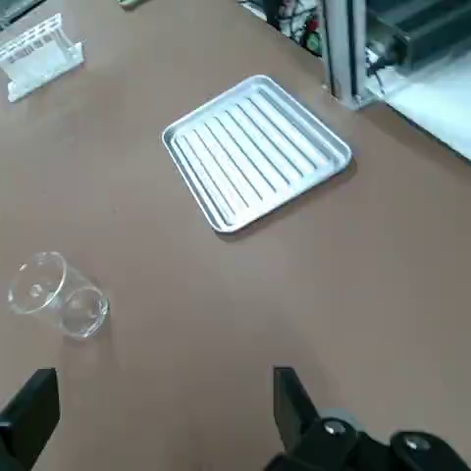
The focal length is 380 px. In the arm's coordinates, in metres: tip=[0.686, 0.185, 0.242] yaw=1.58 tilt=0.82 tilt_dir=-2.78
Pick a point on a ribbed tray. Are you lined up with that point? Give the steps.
Ribbed tray: at (257, 155)
Spot straight below the gripper: (278, 448)
Gap right in the picture ≈ 0.025 m (measured in the arm's xy plane; from this camera angle, the point appears left of the landing spot)
Gap up in the picture ≈ 0.365 m
Picture right, in the arm's axes = (cos(yaw), sin(yaw)) = (cos(1.58), sin(1.58)) = (-0.009, 1.000)
Picture up, in the arm's axes = (-sin(yaw), cos(yaw)) = (-1.000, -0.009)
Move = gap right × picture right + gap up × picture up = 0.025 × (-0.009, 1.000) + 0.365 × (-1.000, -0.009) = (-0.365, 0.022) m
Goal = tip + move = (0.686, 0.185) + (-0.365, 0.022) = (0.321, 0.207) m
Distance to move = √((-0.365)² + 0.022²) = 0.366 m
Lined up (within 0.02 m)? 0.366 ≥ 0.02, so no
